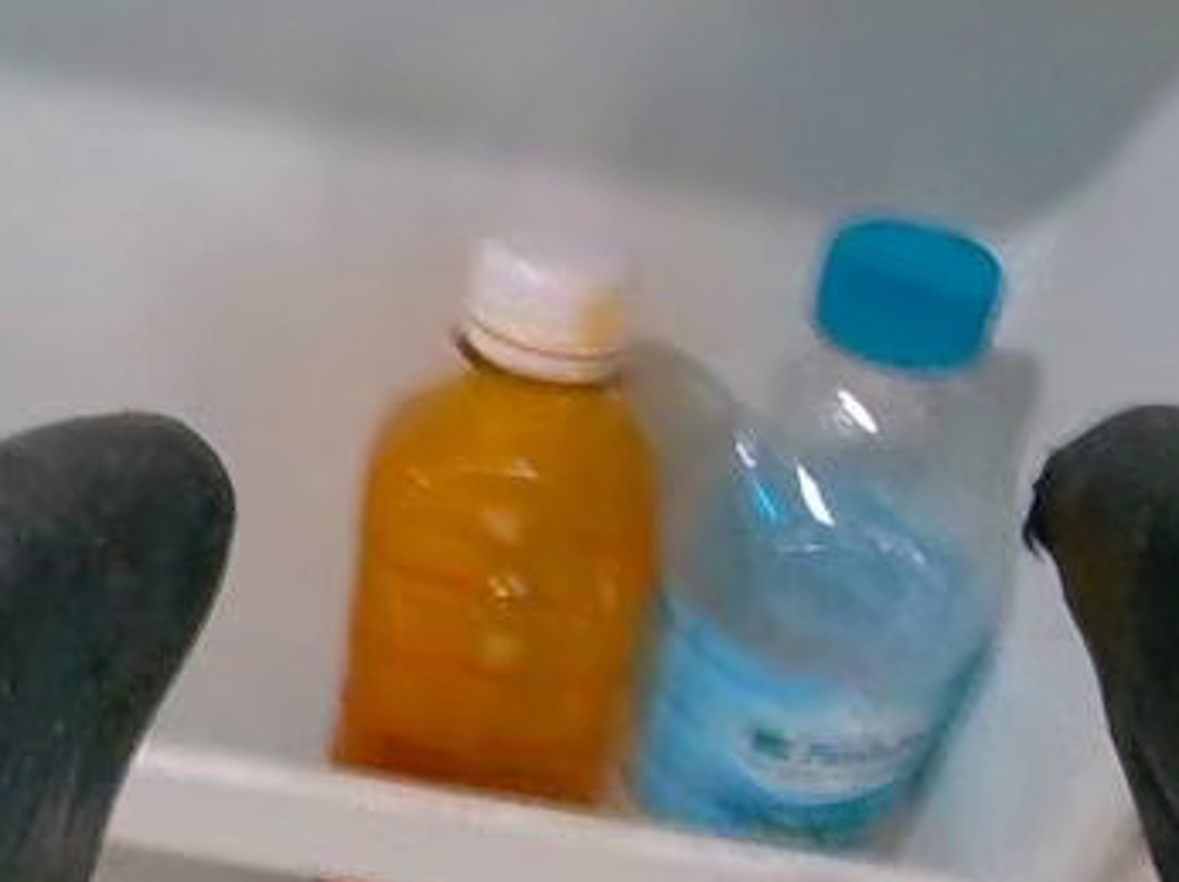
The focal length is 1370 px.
width of the white cap at x=546, y=315 in scene = 0.03 m
Euclidean distance the orange juice bottle at x=506, y=522 to the white cap at x=546, y=315 = 0.04 m
